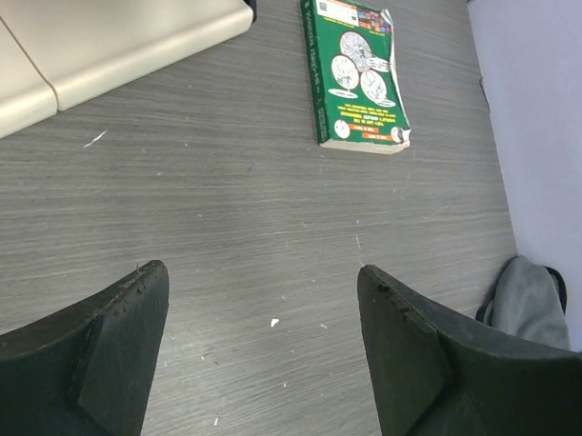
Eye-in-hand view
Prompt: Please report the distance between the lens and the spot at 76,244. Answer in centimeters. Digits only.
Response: 32.2

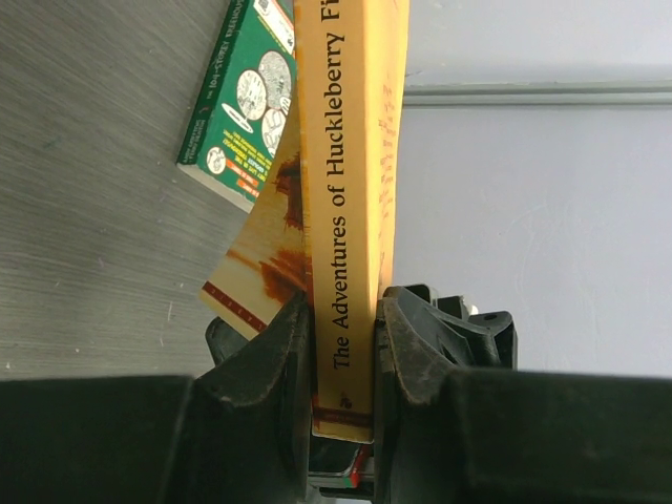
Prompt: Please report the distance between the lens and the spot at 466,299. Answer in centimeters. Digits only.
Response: 69.2

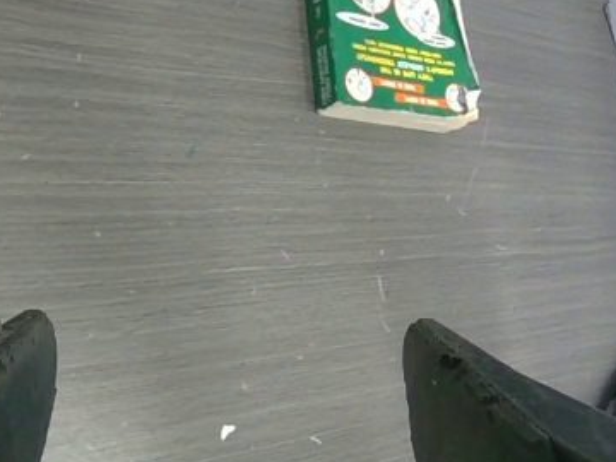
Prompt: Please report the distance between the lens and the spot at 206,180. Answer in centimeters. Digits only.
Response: 42.9

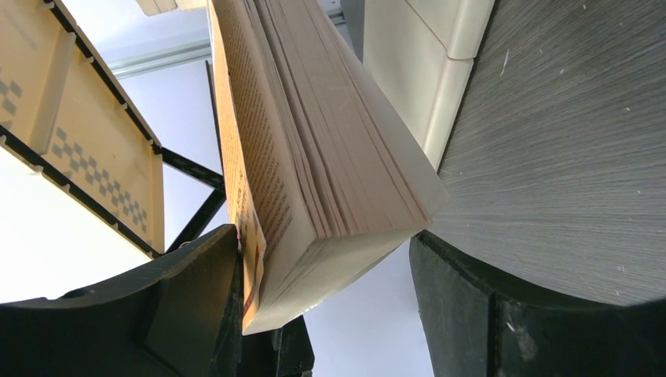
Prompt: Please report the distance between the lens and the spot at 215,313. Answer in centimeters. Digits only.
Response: 12.2

